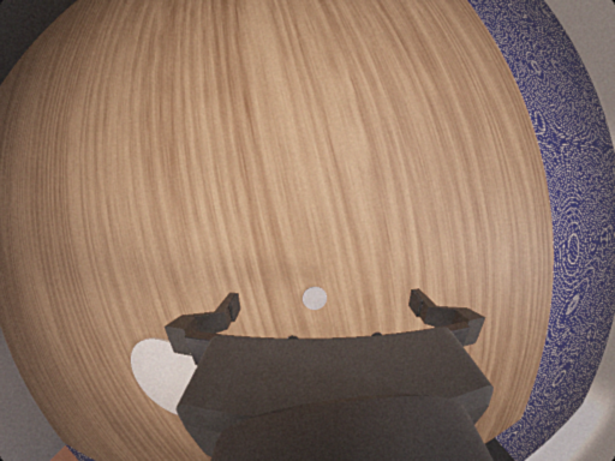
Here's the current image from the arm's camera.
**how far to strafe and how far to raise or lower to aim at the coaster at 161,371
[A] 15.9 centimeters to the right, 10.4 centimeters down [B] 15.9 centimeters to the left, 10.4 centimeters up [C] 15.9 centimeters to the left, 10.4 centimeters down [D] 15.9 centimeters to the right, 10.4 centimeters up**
[C]

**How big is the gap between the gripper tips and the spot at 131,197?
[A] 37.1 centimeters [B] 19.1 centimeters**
[B]

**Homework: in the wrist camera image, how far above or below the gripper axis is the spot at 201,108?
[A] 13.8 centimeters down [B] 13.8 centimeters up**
[B]

